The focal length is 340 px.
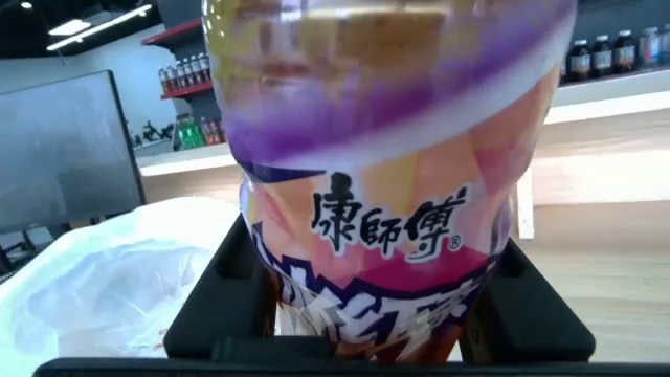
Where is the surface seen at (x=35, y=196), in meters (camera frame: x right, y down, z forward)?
(-0.657, 0.014, 0.760)

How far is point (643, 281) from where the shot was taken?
13.98 inches

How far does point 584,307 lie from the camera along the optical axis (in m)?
0.343

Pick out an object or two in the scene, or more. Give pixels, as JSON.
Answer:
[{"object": "bottle", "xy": [387, 179]}]

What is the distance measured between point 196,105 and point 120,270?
1991 mm

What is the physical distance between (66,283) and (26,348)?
9.0 cm

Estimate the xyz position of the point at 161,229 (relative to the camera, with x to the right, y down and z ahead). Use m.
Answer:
(-0.262, 0.062, 0.530)

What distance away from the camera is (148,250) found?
537mm

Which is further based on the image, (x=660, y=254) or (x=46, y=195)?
(x=46, y=195)

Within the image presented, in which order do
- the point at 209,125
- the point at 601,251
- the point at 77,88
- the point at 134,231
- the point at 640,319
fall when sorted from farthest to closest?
the point at 209,125, the point at 77,88, the point at 134,231, the point at 601,251, the point at 640,319

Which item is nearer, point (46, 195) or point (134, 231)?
point (134, 231)

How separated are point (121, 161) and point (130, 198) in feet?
0.253

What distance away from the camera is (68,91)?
2.278ft

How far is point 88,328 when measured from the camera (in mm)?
482

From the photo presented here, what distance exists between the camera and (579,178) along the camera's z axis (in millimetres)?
504

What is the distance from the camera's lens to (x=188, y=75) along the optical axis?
218.8cm

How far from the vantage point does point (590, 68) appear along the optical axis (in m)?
1.457

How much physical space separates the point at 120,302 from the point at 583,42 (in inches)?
75.90
